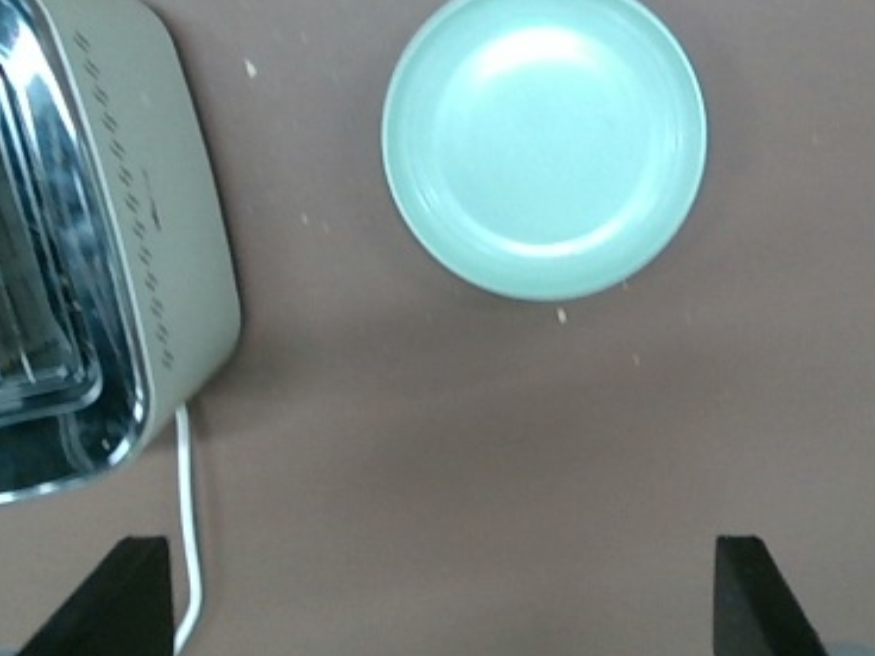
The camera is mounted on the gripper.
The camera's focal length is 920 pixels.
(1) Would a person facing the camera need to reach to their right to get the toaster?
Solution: Yes
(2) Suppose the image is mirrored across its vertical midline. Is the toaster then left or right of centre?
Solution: Right
